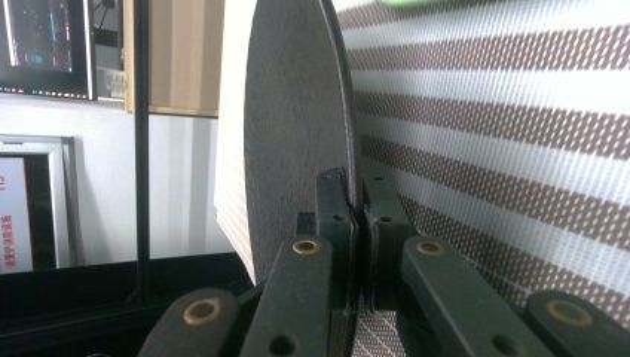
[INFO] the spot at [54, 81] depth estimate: 1.474 m
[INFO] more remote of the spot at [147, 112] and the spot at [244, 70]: The spot at [147, 112]
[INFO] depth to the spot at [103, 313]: 1.031 m
